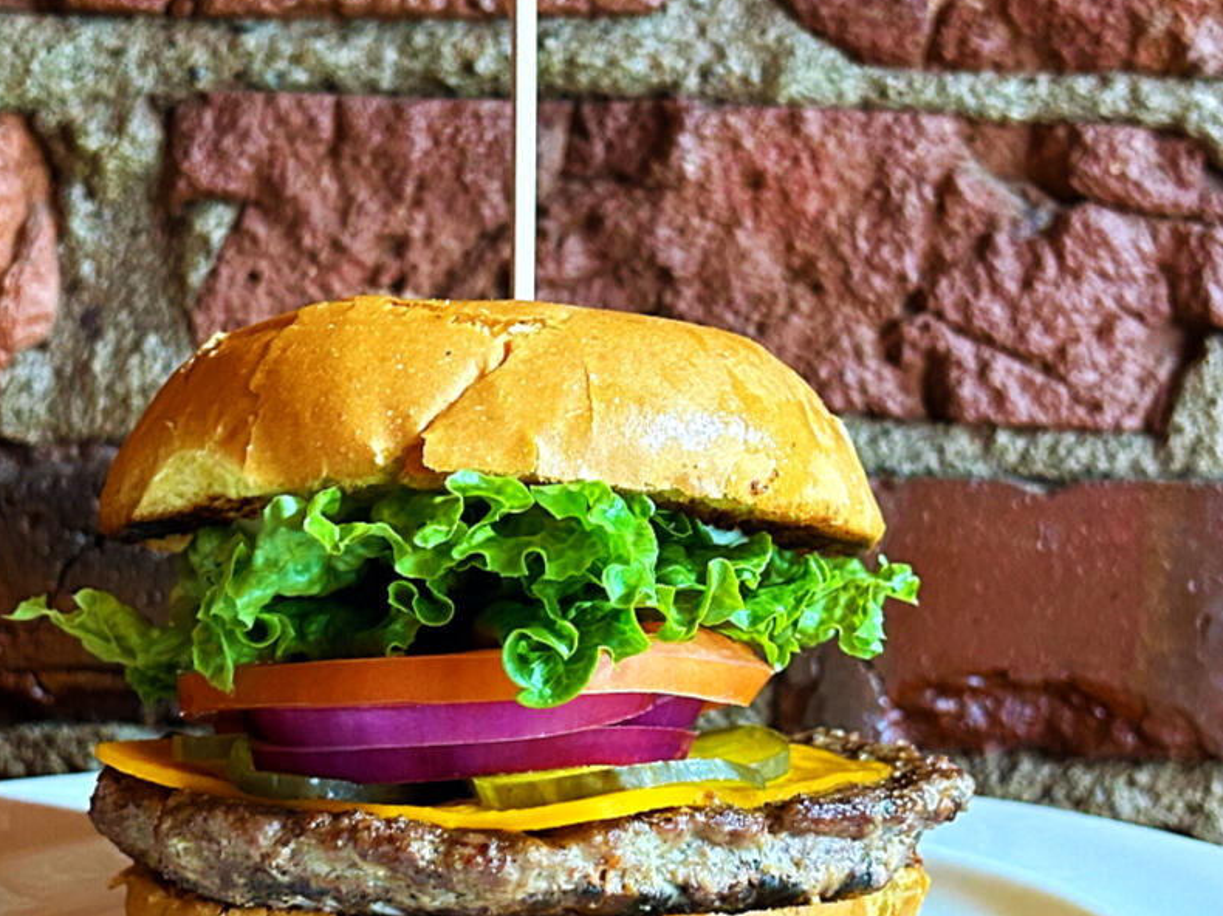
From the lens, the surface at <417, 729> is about 0.421 m away.
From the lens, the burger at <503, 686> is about 0.415 m away.
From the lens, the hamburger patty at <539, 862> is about 0.399 m away.
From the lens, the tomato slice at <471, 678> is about 0.416 m away.
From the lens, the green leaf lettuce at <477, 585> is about 0.430 m away.
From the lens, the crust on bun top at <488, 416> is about 0.408 m away.
